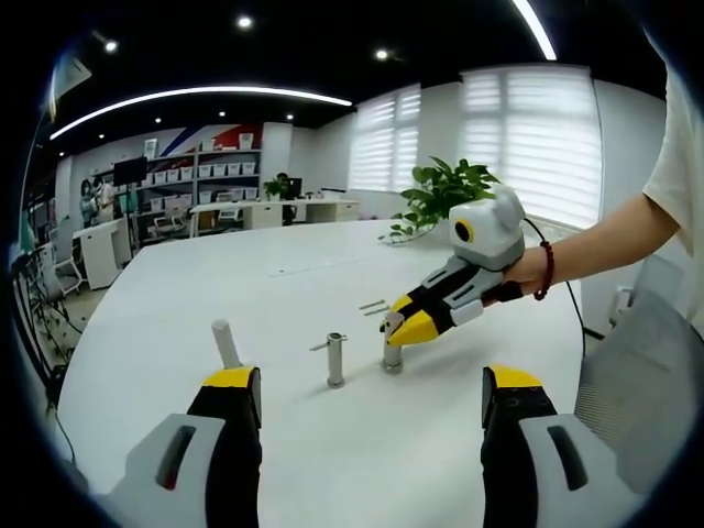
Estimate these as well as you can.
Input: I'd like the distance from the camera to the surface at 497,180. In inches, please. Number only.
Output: 28.8
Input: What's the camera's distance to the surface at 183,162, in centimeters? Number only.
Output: 336.0
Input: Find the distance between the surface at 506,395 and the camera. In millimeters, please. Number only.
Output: 70
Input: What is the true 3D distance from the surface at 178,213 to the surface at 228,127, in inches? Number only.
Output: 89.3
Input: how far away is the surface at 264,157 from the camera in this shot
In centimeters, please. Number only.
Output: 448.6
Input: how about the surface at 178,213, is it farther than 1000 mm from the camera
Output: yep
